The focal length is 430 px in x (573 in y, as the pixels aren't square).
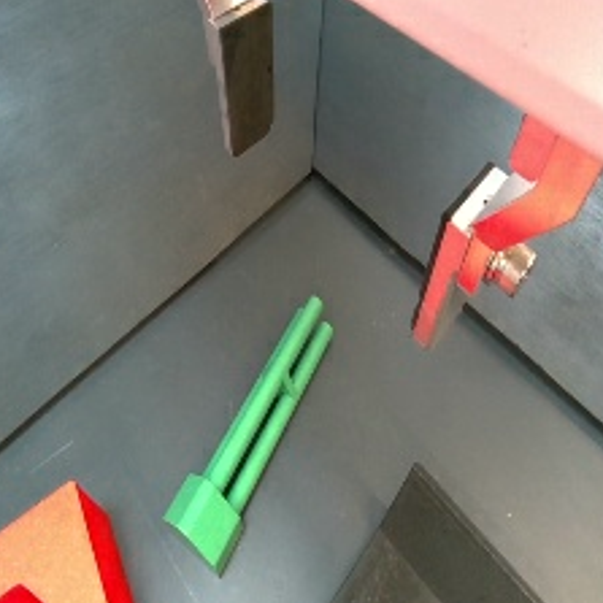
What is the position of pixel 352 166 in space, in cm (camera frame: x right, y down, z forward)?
(4.7, -9.3, 38.7)

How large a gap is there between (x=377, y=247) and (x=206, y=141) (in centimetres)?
16.1

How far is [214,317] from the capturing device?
34.2 cm

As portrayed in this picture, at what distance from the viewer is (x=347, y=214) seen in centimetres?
39.3

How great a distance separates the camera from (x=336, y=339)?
33.3 cm

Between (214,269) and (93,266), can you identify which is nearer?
(93,266)

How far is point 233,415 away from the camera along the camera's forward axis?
0.998 ft

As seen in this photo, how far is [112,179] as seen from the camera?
0.32 m

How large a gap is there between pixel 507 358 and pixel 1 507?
36.4cm

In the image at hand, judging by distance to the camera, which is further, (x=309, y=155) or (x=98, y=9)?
(x=309, y=155)

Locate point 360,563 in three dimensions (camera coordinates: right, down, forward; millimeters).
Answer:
(36, 118, 253)

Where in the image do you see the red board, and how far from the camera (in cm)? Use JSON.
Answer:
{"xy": [47, 580], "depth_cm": 21.1}

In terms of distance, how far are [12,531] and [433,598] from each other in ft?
0.77

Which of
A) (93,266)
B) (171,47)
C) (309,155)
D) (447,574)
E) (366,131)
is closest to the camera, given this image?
(447,574)

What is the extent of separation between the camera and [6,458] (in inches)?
11.40

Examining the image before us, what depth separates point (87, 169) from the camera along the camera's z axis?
306 mm

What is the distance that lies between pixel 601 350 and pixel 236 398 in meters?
0.26

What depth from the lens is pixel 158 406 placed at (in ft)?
1.01
